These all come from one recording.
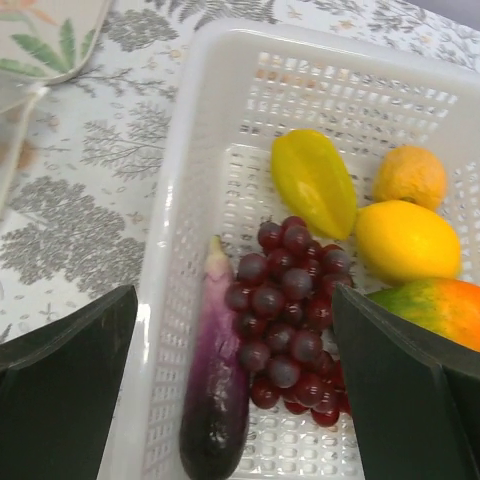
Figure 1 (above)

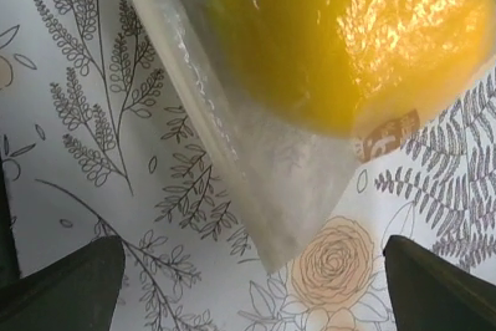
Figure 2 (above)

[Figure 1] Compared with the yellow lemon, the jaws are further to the left in the image.
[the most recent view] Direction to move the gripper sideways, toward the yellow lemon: right.
